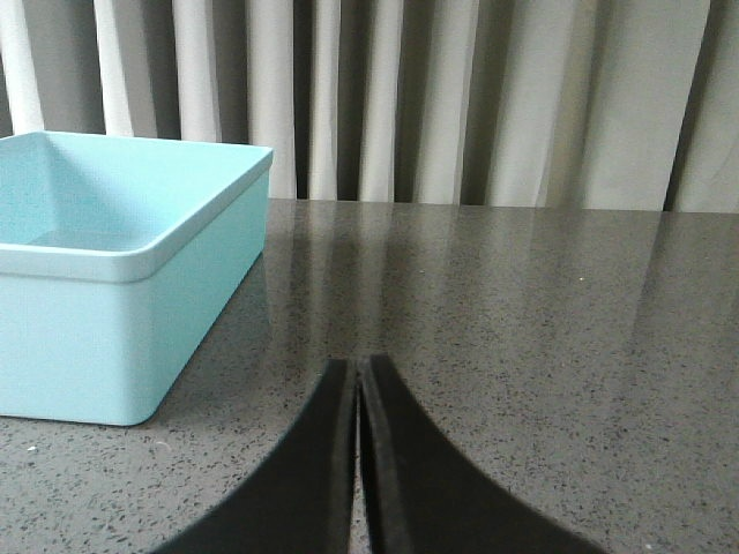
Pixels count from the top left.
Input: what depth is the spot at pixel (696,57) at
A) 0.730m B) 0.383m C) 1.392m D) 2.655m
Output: A
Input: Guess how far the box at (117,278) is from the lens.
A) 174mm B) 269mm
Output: B
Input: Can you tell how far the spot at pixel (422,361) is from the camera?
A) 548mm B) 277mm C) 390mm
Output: C
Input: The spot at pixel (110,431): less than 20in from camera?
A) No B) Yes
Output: B
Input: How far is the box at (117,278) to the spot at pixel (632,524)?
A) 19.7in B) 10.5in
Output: B
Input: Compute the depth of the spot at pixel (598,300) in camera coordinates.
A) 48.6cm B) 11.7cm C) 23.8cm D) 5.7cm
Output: A
